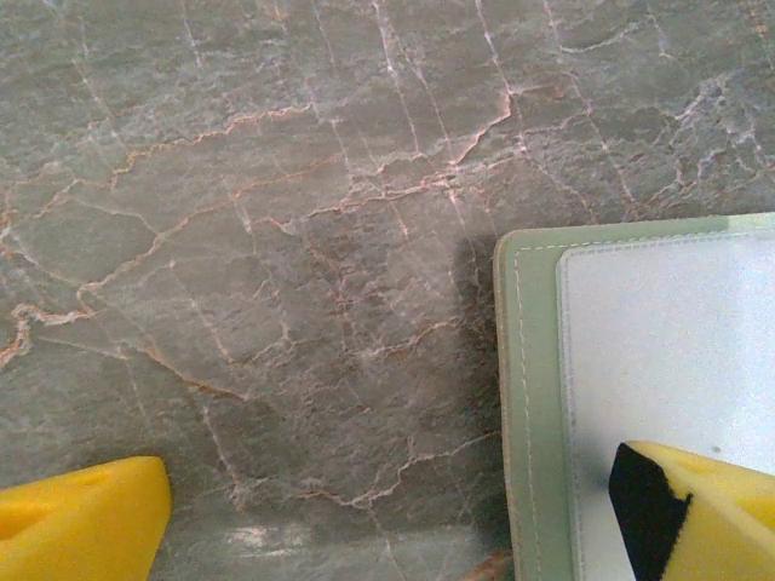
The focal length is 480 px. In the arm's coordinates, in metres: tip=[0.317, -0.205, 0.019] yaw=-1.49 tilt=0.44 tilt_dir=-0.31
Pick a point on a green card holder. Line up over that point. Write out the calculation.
Green card holder: pixel (534, 400)
Spot straight below the gripper: (381, 452)
Offset right in the picture ~ 0.031 m
Offset up in the picture ~ 0.012 m
Picture right, in the arm's axes = (cos(yaw), sin(yaw)) = (cos(-1.49), sin(-1.49)) = (0.081, -0.997)
Picture up, in the arm's axes = (-sin(yaw), cos(yaw)) = (0.997, 0.081)
Move = offset right * picture right + offset up * picture up = 0.031 * (0.081, -0.997) + 0.012 * (0.997, 0.081) = (0.014, -0.030) m
Target = tip + move = (0.317, -0.205) + (0.014, -0.030) = (0.331, -0.235) m
Length of the move = sqrt(0.014**2 + (-0.030)**2) = 0.033 m
Already lined up (within 0.02 m)? 0.033 >= 0.02, so no
